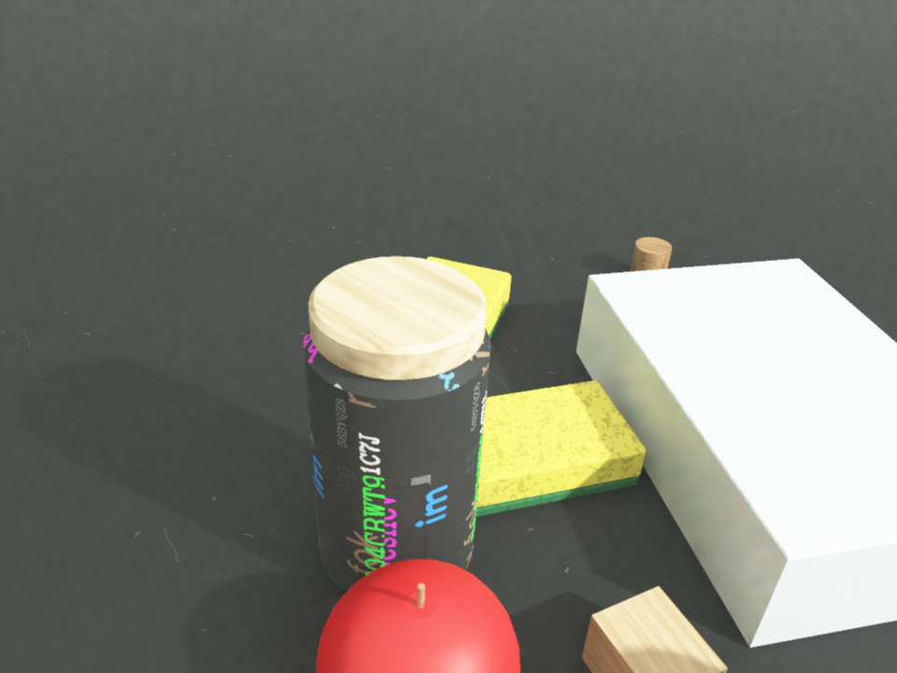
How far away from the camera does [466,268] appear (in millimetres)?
557

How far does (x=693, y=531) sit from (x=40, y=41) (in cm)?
105.3

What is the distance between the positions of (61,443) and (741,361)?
37.1 cm

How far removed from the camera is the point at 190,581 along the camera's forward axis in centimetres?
36.6

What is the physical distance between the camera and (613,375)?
1.540ft

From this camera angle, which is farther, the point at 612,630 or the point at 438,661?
the point at 612,630

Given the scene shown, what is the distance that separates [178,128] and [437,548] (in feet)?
2.076

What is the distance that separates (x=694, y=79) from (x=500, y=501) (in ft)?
2.670

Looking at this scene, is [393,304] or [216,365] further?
[216,365]

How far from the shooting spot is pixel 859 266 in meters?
0.640

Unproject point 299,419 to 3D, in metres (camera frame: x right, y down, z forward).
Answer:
(-0.086, 0.048, 0.461)

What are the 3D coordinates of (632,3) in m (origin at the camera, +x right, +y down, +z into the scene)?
(0.321, -0.582, 1.391)

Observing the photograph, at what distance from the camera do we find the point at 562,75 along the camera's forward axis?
1029mm

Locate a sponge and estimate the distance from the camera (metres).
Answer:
(554, 448), 0.411 metres

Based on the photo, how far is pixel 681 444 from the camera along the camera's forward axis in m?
0.394

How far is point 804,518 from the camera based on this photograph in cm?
33.4

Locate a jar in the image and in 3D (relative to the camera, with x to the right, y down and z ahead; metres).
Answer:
(395, 413), at (-0.019, 0.028, 0.289)

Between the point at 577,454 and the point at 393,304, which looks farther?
the point at 577,454

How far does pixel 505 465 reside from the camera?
400 millimetres
